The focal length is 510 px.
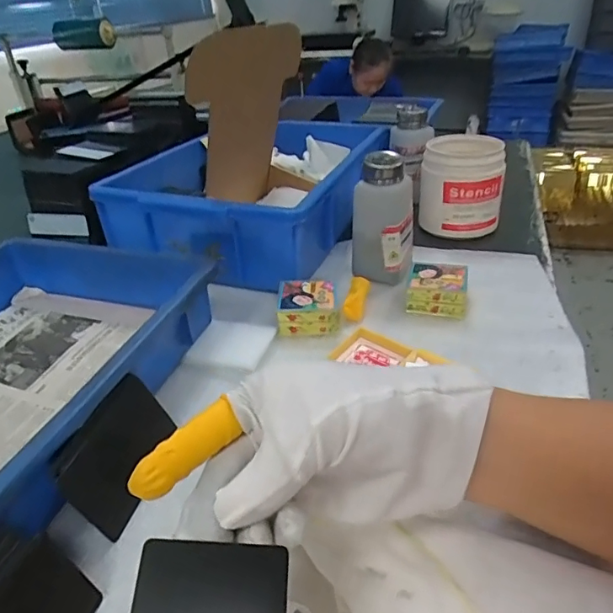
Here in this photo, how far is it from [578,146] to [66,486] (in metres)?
2.674

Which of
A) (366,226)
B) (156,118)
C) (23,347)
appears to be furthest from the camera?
(156,118)

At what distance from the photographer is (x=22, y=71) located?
5.900 feet

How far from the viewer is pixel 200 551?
0.189 meters

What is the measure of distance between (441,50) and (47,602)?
2.638 metres

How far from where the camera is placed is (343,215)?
1.922 feet

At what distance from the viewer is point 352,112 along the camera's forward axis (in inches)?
35.02

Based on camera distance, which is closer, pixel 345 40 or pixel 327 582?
pixel 327 582

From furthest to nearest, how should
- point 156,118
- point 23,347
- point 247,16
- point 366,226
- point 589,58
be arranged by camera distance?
point 589,58
point 247,16
point 156,118
point 366,226
point 23,347

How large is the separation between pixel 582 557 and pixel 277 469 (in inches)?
7.33

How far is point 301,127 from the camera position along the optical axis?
0.754 meters

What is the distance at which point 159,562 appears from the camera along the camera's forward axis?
0.185 m

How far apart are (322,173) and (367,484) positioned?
0.575m

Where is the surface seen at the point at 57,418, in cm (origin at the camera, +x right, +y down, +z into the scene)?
(-14.6, 6.6, 29.8)

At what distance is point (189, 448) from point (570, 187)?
243.7cm

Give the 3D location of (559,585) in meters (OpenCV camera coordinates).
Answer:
(0.127, 0.140, 0.256)

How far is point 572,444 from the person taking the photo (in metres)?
0.246

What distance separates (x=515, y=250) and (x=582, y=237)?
5.747 ft

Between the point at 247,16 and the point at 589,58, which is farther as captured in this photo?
the point at 589,58

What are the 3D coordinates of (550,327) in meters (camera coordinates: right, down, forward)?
(0.215, 0.019, 0.448)

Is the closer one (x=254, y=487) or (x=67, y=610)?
(x=254, y=487)

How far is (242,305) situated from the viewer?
0.519 meters

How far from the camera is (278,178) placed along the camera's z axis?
59.8 centimetres
